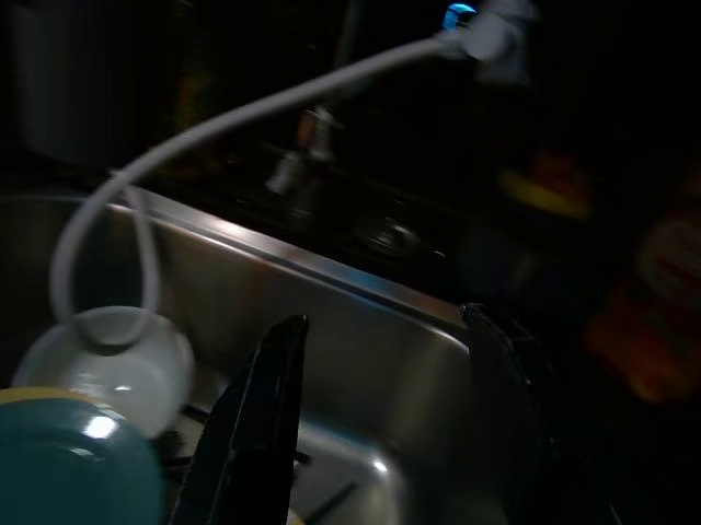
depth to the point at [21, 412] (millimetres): 392
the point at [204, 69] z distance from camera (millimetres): 470
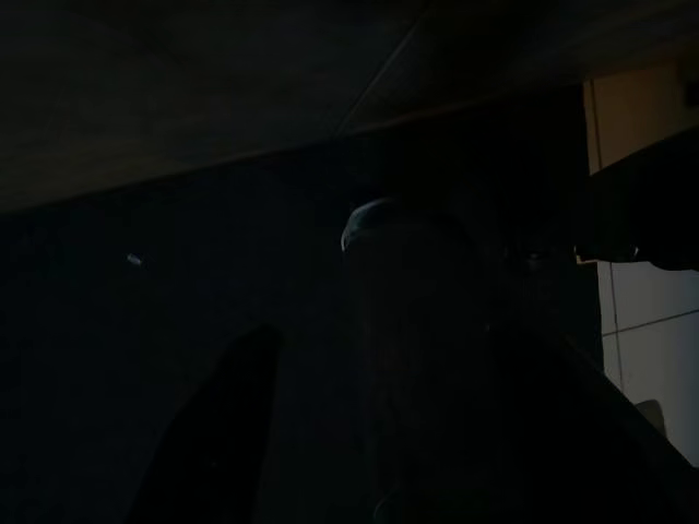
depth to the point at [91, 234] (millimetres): 570
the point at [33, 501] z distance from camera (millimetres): 618
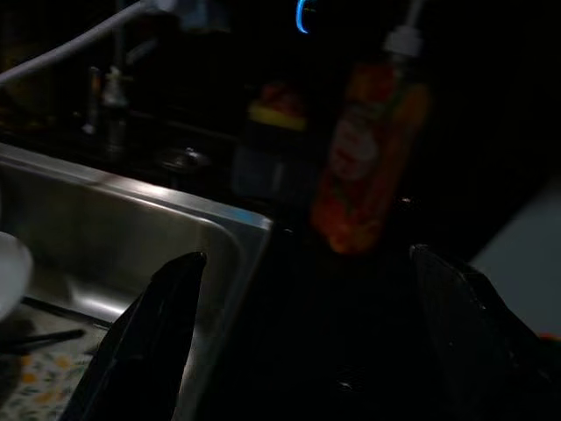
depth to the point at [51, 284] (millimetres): 549
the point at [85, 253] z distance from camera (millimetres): 536
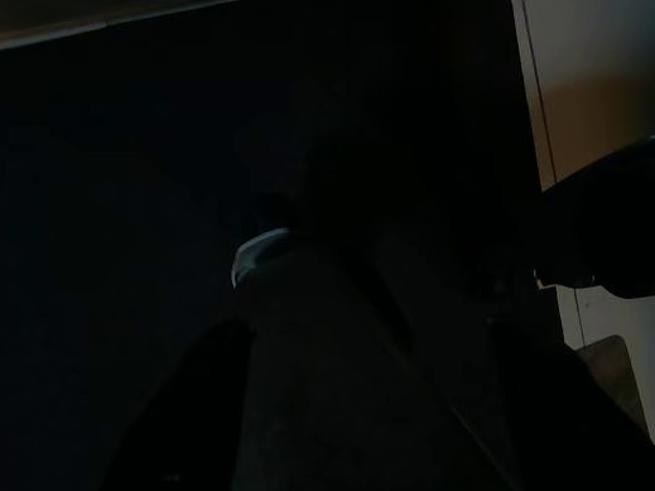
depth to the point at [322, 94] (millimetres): 616
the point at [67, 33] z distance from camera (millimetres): 572
